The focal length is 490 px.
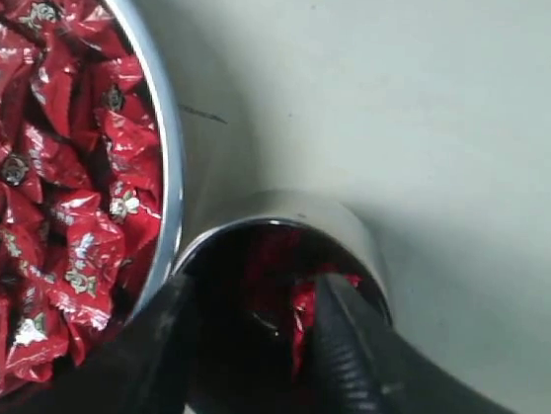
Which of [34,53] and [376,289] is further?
[34,53]

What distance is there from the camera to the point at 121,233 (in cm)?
19.2

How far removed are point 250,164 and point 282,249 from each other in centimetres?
4.5

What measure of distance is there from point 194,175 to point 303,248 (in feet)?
0.209

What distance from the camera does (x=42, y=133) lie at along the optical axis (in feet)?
0.620

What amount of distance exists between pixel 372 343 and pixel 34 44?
0.178 meters

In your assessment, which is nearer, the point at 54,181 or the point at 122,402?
the point at 122,402

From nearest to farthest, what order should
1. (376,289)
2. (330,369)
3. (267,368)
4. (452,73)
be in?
(330,369) → (376,289) → (267,368) → (452,73)

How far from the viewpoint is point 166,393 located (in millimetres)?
88

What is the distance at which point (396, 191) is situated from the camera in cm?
20.7

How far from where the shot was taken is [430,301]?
0.211m

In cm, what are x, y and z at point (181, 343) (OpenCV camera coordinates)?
(-1.9, 2.7, 9.9)

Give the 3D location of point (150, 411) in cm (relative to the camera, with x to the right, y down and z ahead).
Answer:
(-1.9, 3.0, 7.4)

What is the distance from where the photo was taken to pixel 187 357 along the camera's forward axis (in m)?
0.106

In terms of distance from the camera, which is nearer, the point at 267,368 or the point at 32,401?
the point at 32,401

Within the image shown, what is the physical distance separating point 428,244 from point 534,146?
57mm

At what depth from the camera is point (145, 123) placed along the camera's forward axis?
7.88 inches

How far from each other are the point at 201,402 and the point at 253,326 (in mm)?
54

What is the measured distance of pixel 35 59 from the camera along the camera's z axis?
185 millimetres

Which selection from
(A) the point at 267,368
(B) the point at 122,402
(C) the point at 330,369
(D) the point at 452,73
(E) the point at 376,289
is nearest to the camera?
(B) the point at 122,402

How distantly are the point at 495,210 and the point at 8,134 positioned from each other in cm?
19.7

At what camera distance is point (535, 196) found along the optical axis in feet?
0.657

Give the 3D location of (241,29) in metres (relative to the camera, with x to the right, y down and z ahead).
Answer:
(-0.015, -0.077, 0.207)
